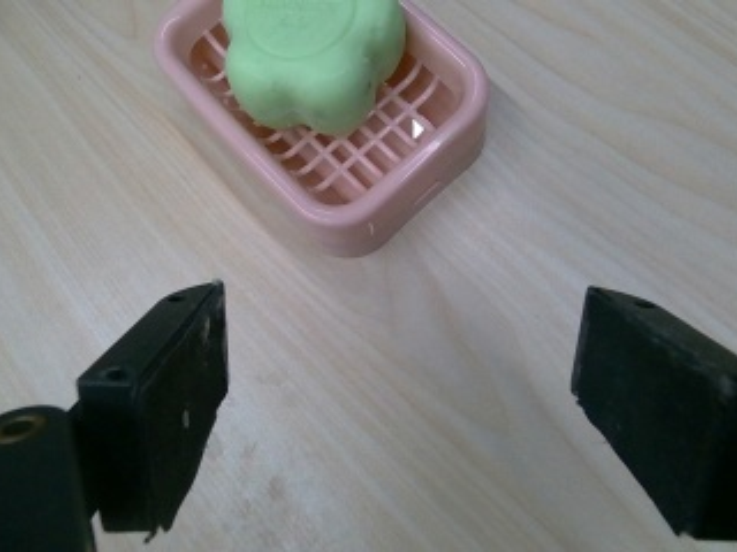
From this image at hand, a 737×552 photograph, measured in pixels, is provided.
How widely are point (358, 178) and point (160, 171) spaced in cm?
9.2

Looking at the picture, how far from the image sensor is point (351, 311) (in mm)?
194

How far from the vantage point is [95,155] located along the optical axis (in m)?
0.22

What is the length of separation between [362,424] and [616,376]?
0.375 ft

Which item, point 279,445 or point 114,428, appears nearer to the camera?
point 114,428

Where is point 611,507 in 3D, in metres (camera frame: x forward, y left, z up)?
(0.170, -0.082, -0.078)

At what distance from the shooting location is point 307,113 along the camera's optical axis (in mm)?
173

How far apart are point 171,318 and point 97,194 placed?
16.9 centimetres

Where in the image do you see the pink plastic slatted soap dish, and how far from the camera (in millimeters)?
(388, 196), 170 millimeters

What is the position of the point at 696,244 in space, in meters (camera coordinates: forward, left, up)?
(0.187, -0.121, 0.011)

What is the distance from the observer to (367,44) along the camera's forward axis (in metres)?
0.17

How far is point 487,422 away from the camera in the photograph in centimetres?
18.1

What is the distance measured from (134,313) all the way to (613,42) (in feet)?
0.75

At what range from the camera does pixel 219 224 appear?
0.684 feet

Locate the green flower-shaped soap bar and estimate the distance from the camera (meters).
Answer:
(314, 60), 0.162 meters

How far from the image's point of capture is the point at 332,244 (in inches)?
7.31

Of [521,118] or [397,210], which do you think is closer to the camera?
[397,210]

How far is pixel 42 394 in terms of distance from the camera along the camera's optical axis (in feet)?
0.66

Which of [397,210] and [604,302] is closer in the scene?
[604,302]
